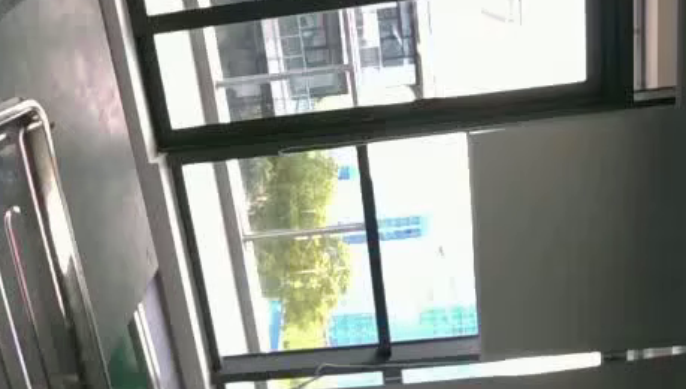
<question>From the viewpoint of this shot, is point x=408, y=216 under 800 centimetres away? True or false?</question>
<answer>True</answer>
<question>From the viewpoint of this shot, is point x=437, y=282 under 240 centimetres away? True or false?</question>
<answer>False</answer>
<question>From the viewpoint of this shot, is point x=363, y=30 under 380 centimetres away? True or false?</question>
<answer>True</answer>
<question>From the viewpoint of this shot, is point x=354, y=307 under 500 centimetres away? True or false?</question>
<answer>True</answer>
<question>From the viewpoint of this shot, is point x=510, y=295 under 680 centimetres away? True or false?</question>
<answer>True</answer>
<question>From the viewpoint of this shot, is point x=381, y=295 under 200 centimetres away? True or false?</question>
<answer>False</answer>
